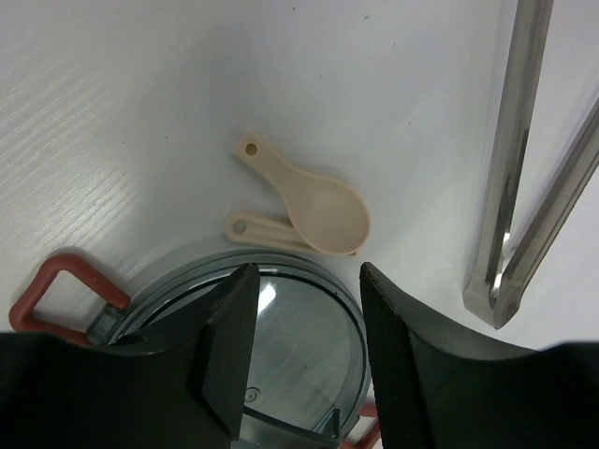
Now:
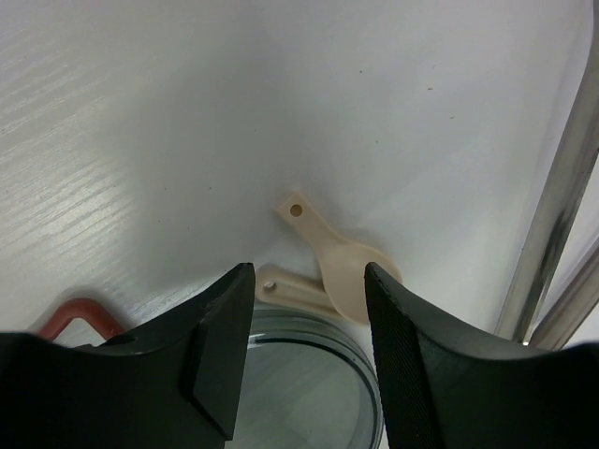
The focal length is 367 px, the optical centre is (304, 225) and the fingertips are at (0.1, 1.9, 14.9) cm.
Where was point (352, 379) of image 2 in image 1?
[338, 312]
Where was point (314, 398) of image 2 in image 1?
[304, 334]
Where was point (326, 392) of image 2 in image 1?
[315, 327]
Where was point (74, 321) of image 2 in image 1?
[59, 274]
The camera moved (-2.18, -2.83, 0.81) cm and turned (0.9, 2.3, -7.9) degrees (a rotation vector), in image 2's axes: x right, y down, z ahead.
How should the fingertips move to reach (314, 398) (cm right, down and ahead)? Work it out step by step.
Same point in image 1: (304, 334)
Lens distortion: small
Corrected for the turn = (304, 334) rotated by (-0.9, -2.3, 7.9) degrees = (274, 338)
Disparity in y = 338 - 398 = -60 px
Pixels from centre = 338 - 225 = 113 px
Depth = (focal length * move down - pixels from centre * move ahead) / disparity = (367 * (-2.83) - 113 * 0.81) / (-60) = (-1038.61 - 91.53) / (-60) = -1130.14 / (-60) = 18.8 cm
Right of the camera = (x - centre x) * depth / focal length = (314 - 304) * 18.8 / 367 = 0.5 cm
Down from the camera = (y - centre y) * depth / focal length = (398 - 225) * 18.8 / 367 = 8.9 cm
From the fingertips = (right, down, depth) - fingertips = (0.5, 8.9, 18.8) - (0.1, 1.9, 14.9) = (0.4, 7.0, 3.9) cm
Between the fingers? no
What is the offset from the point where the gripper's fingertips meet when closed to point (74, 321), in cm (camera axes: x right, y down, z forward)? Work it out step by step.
Same point in image 1: (59, 274)
Lens distortion: small
Corrected for the turn = (59, 274) rotated by (-0.9, -2.3, 7.9) degrees = (32, 245)
Disparity in y = 245 - 321 = -76 px
Pixels from centre = 245 - 225 = 20 px
Depth = (focal length * move down - pixels from centre * move ahead) / disparity = (367 * (-2.83) - 20 * 0.81) / (-76) = (-1038.61 - 16.2) / (-76) = -1054.81 / (-76) = 13.9 cm
Right of the camera = (x - centre x) * depth / focal length = (74 - 304) * 13.9 / 367 = -8.7 cm
Down from the camera = (y - centre y) * depth / focal length = (321 - 225) * 13.9 / 367 = 3.6 cm
From the fingertips = (right, down, depth) - fingertips = (-8.7, 3.6, 13.9) - (0.1, 1.9, 14.9) = (-8.8, 1.7, -1.0) cm
Between the fingers? no
